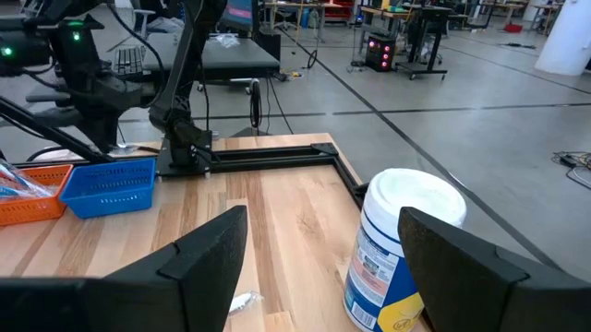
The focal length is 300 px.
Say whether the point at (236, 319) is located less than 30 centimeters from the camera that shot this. No
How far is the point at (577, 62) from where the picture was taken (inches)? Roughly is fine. 183
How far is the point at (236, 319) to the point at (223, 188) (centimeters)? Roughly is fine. 31
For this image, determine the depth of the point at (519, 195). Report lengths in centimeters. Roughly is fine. 221
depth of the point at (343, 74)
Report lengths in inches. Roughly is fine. 178
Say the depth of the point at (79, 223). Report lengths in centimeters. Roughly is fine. 55
